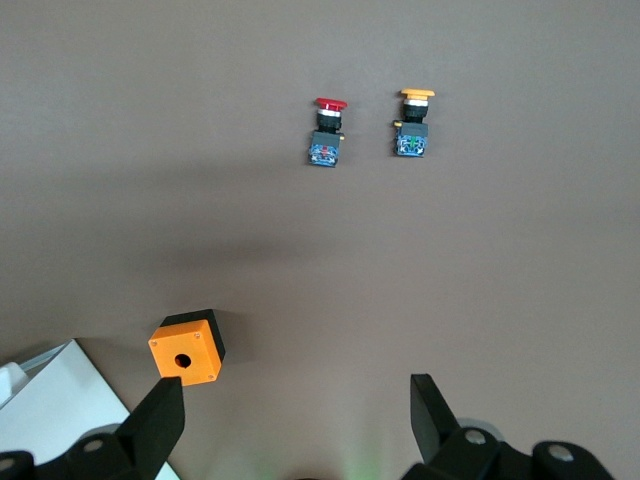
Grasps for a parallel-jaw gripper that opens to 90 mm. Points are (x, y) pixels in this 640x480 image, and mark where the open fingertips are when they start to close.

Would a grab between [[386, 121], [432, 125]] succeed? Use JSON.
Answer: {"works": true}

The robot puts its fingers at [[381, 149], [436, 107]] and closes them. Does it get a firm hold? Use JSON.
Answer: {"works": true}

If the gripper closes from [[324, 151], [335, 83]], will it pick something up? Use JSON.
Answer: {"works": false, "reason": "finger_hits_object"}

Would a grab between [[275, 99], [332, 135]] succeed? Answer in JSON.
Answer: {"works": false, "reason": "finger_hits_object"}

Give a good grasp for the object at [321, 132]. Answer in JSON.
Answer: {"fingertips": [[305, 128], [350, 136]]}

